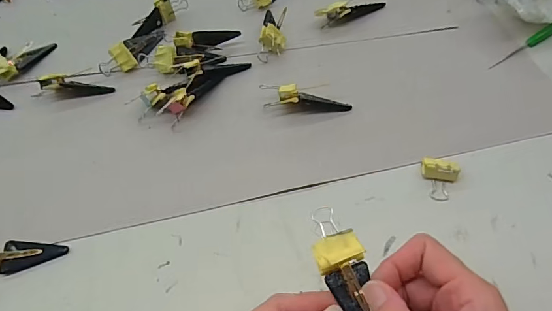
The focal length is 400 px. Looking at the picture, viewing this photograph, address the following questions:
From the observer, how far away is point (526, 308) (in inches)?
10.89

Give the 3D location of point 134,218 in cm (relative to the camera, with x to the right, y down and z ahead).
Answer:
(-11.8, 5.2, 33.6)

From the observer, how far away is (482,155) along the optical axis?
13.37 inches

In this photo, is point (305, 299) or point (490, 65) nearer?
point (305, 299)

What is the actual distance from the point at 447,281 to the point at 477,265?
0.283 feet

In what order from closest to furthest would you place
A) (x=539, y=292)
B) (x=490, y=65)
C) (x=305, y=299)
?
(x=305, y=299) → (x=539, y=292) → (x=490, y=65)

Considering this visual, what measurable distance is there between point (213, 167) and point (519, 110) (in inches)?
11.07

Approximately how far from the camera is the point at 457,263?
227mm

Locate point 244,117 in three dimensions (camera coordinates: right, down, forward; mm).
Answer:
(-29, -35, 376)

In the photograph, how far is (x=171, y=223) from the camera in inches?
12.94

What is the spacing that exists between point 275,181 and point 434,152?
0.452ft

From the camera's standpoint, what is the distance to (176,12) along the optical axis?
1.514ft

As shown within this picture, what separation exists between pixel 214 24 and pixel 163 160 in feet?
0.58

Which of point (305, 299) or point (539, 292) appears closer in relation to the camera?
point (305, 299)

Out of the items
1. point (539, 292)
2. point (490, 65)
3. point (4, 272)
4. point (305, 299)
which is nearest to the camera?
point (305, 299)

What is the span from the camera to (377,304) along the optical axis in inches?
8.69

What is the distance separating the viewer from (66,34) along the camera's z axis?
46.0 cm

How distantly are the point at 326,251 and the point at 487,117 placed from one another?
8.87 inches

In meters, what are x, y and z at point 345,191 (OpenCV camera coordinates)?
(0.057, 0.029, 0.332)

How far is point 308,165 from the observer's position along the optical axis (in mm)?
352

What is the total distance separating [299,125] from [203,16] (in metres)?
0.19

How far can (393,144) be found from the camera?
1.161 feet

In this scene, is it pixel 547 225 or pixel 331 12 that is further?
pixel 331 12
